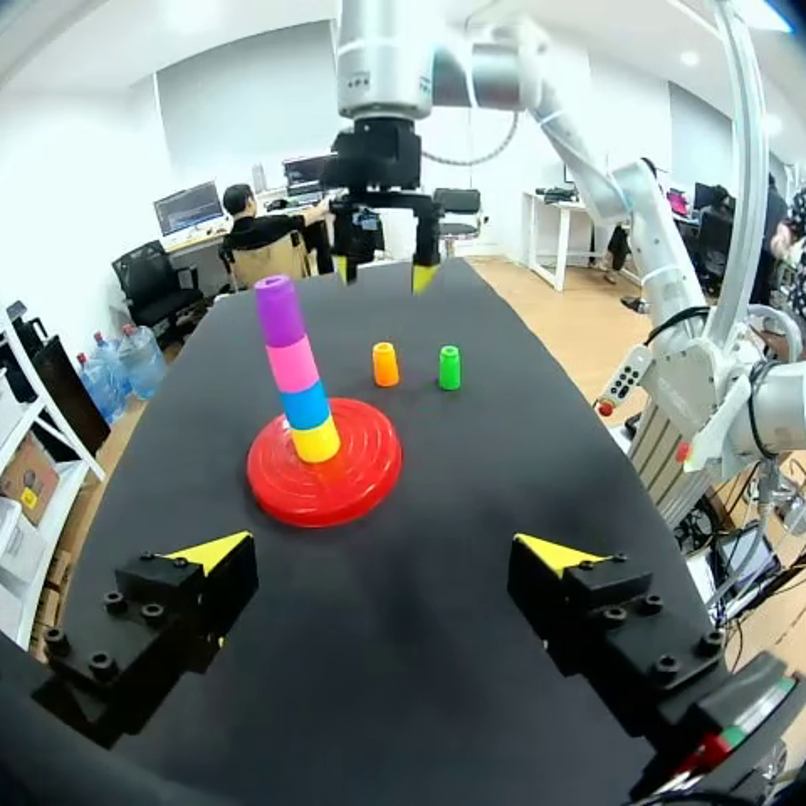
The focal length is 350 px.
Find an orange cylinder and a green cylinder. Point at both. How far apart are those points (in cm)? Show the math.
Orange cylinder: at (385, 361), depth ≈ 46.6 cm
Green cylinder: at (450, 365), depth ≈ 44.3 cm
Gap across the image ≈ 8.3 cm
Depth gap = 46.6 - 44.3 = 2.3 cm
Total distance = √(gap across the image² + depth gap²) = √(8.3² + 2.3²) = 8.6 cm
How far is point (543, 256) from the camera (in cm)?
312.2
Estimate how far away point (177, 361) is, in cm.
63.9
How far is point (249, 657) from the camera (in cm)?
22.6
